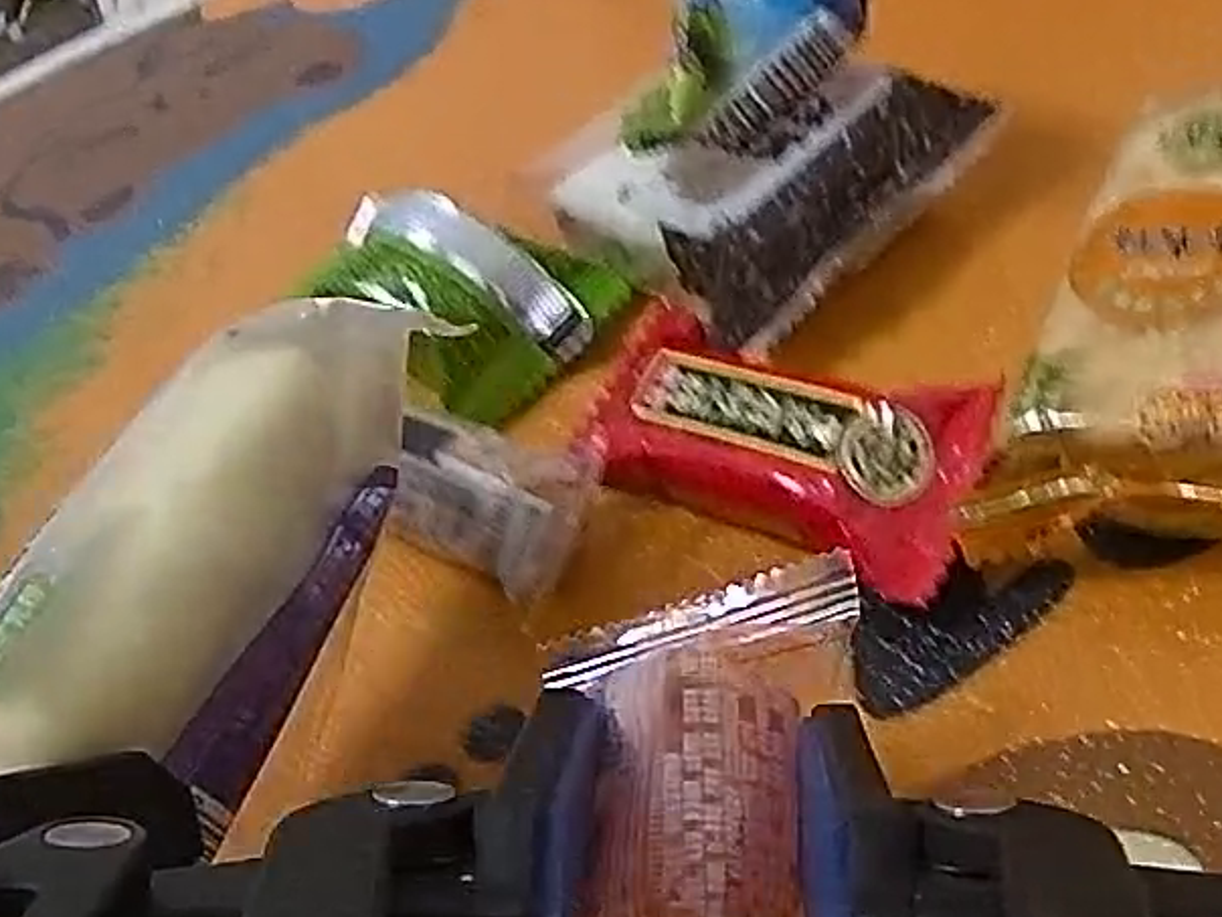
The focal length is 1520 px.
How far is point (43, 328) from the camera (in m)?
0.378
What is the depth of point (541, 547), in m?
0.226
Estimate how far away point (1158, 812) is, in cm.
17.8
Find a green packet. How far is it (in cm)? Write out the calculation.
Location: (525, 306)
Endpoints: (364, 205), (567, 367)
Size in pixels = √((567 - 364)² + (367 - 205)²) = 260 px
Real size ≈ 5.2 cm
Depth = focal length × real size / size in pixels = 1520 × 5.2 / 260 = 30.4 cm
